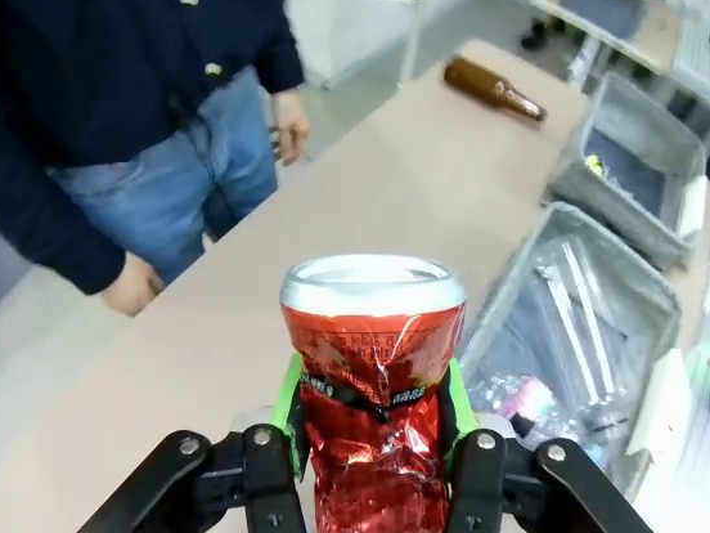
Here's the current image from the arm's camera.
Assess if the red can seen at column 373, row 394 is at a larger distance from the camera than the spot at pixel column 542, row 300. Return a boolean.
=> false
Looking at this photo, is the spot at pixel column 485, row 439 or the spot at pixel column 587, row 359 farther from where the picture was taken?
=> Looks like the spot at pixel column 587, row 359.
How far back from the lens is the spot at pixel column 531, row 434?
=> Its depth is about 45.7 cm.
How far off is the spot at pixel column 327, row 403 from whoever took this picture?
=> Estimated at 12.0 cm.
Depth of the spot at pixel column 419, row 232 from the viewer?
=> It's roughly 60.9 cm from the lens.
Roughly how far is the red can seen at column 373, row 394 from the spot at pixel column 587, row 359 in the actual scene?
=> Roughly 49.7 cm.
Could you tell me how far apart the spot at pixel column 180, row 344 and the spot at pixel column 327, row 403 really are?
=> approx 38.4 cm
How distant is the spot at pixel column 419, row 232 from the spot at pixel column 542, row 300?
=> 18.1 cm
